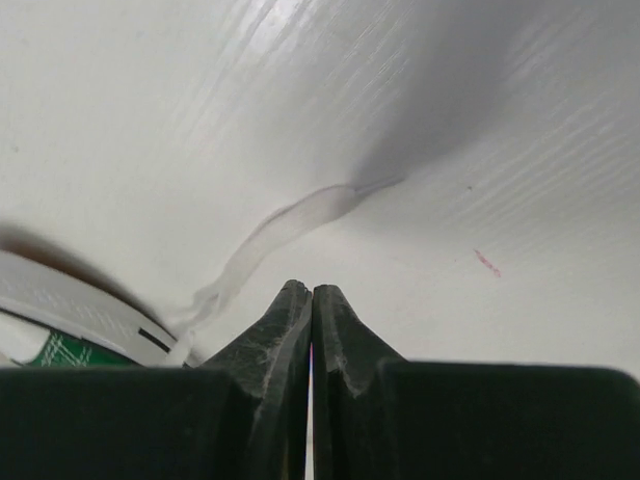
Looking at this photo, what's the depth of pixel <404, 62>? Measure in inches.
4.8 inches
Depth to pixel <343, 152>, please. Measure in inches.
5.8 inches
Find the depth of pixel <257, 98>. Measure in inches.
5.5 inches
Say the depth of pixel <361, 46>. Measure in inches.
4.8 inches
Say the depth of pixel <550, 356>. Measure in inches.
7.8 inches
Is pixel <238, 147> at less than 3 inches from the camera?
no
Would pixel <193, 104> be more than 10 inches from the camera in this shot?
no
